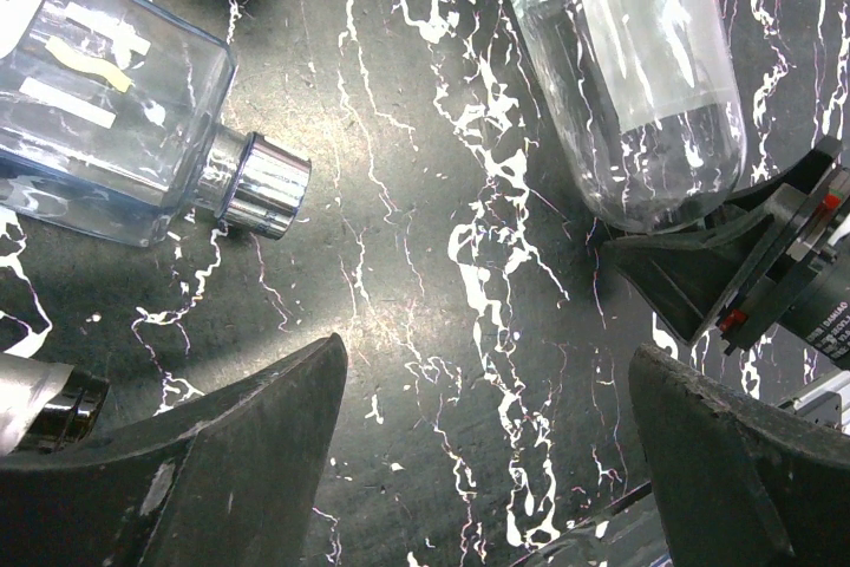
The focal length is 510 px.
### By how much, and which way, is the silver cap off to the side of the gripper?
The lateral offset of the silver cap from the gripper fingertips is 0.076 m to the left.

### What is the forward (approach-axis) distance from the jaw tips to the silver cap?
Along the tool axis, the silver cap sits beyond the tool tip by 0.052 m.

